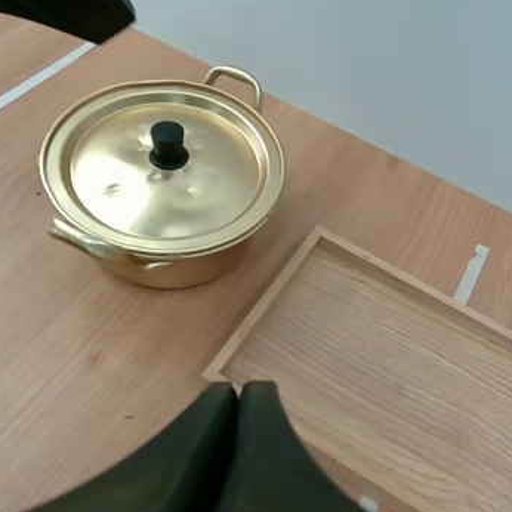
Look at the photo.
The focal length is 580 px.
sensor-to-gold pot at x=163, y=170 distance - 402mm
the gold pot at x=163, y=170 - width - 161mm
distance between the gold pot at x=163, y=170 and the wooden tray at x=440, y=415 - 257mm
